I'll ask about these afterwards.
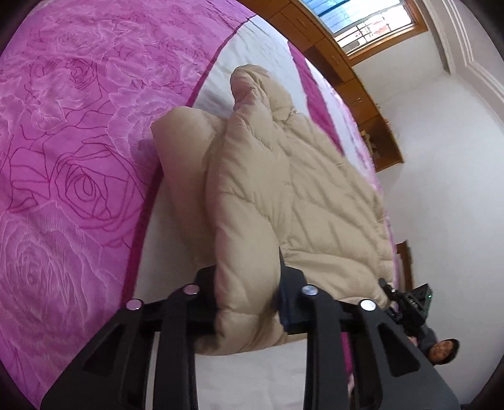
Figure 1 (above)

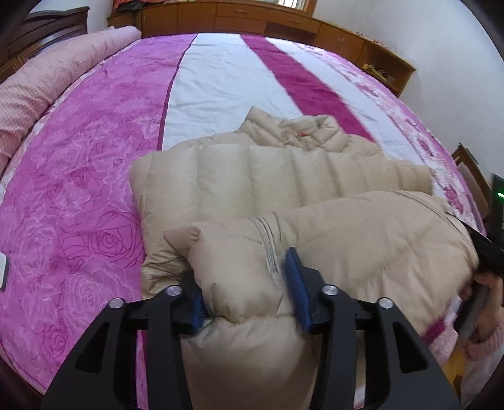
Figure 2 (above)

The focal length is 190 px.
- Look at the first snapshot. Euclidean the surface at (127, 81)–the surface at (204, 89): 10.8 cm
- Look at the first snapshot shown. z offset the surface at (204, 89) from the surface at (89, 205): 12.5 cm
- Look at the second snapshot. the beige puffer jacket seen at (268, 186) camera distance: 17.8 cm
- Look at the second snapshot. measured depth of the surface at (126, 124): 28.9 cm
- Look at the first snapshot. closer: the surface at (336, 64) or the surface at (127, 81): the surface at (127, 81)
